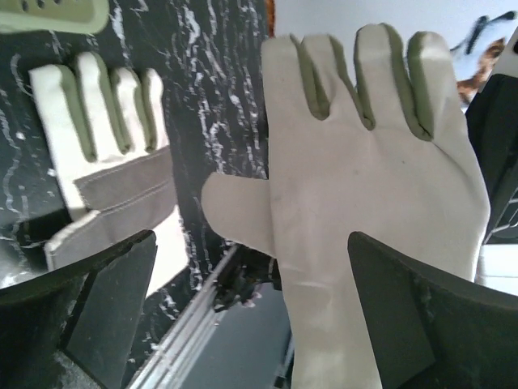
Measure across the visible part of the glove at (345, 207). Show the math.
Real size ~ 15.5 cm
Edges: (230, 238), (480, 172)
Size in pixels = sqrt((480 - 230)**2 + (238 - 172)**2) = 259 px
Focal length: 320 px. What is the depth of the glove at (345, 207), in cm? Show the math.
Distance = focal length * real size / size in pixels = 320 * 15.5 / 259 = 19.2 cm
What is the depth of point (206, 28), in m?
0.430
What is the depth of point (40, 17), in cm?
16.1
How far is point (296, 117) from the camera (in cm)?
18.7
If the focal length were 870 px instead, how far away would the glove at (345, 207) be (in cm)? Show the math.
Distance = focal length * real size / size in pixels = 870 * 15.5 / 259 = 52.1 cm
